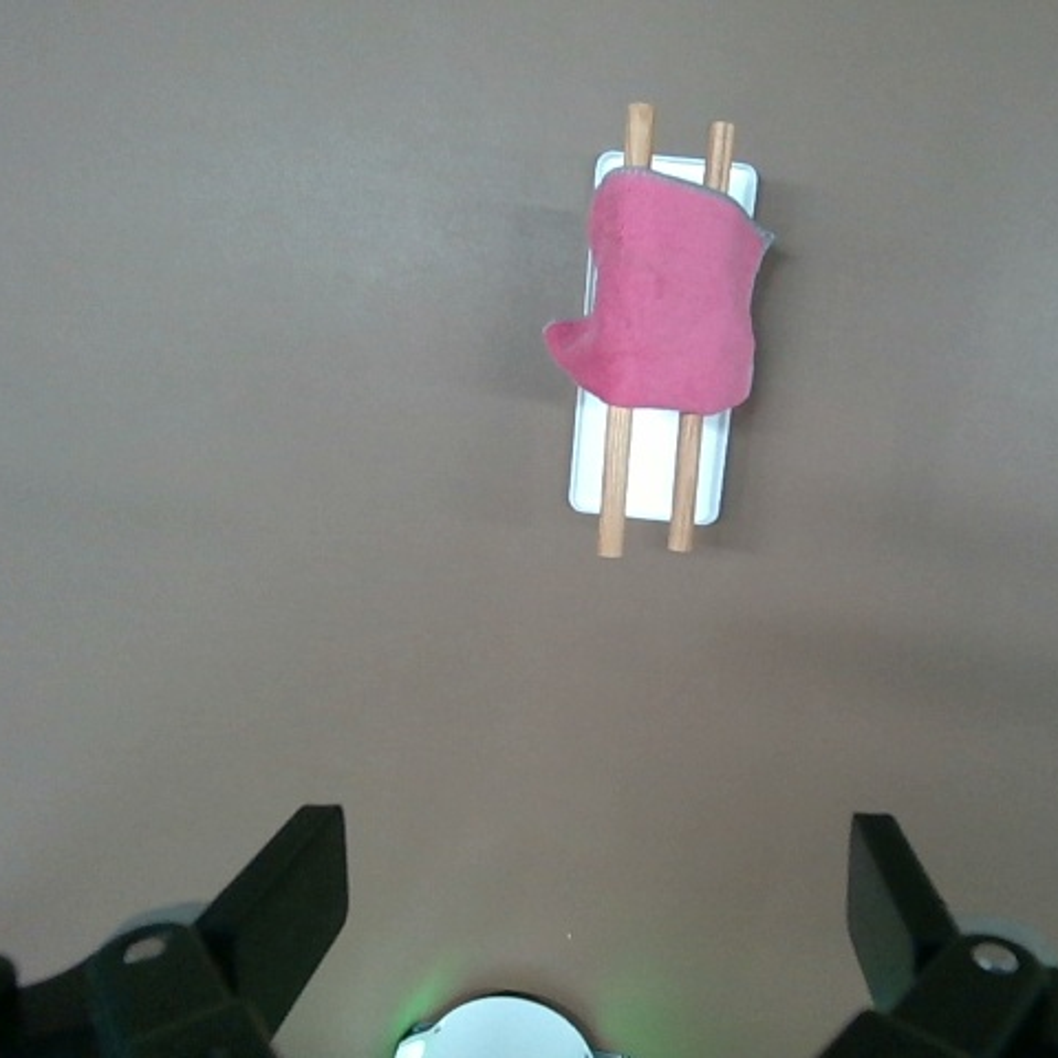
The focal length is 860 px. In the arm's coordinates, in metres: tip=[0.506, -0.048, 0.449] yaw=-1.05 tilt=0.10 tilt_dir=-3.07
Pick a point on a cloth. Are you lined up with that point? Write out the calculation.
Cloth: pixel (662, 340)
Going straight down, the gripper lands at: (664, 517)
Gap right in the picture ~ 0.005 m
Gap up in the picture ~ 0.115 m
Picture right, in the arm's axes = (cos(yaw), sin(yaw)) = (cos(-1.05), sin(-1.05)) = (0.498, -0.867)
Picture up, in the arm's axes = (-sin(yaw), cos(yaw)) = (0.867, 0.498)
Move = gap right * picture right + gap up * picture up = 0.005 * (0.498, -0.867) + 0.115 * (0.867, 0.498) = (0.102, 0.053) m
Goal = tip + move = (0.506, -0.048) + (0.102, 0.053) = (0.608, 0.005) m
Distance to move = sqrt(0.102**2 + 0.053**2) = 0.115 m
Lined up (within 0.02 m)? 0.115 >= 0.02, so no
